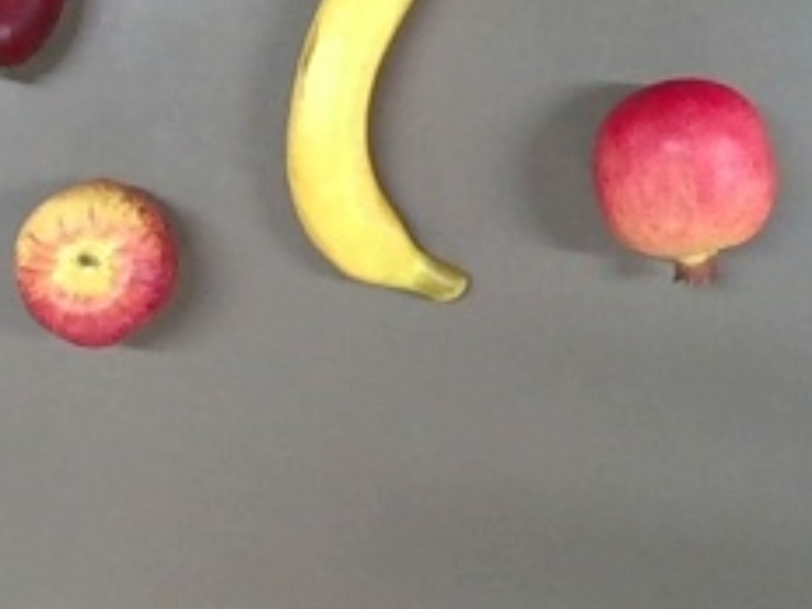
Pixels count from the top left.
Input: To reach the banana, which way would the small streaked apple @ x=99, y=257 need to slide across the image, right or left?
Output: Right.
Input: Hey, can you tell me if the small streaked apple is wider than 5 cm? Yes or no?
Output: Yes.
